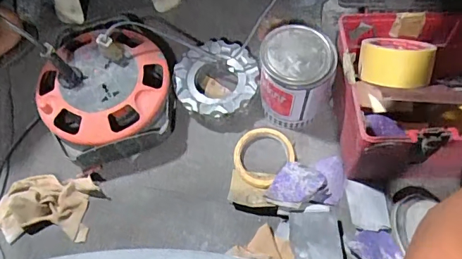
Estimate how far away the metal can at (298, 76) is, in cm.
63.1
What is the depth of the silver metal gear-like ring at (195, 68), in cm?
67.7
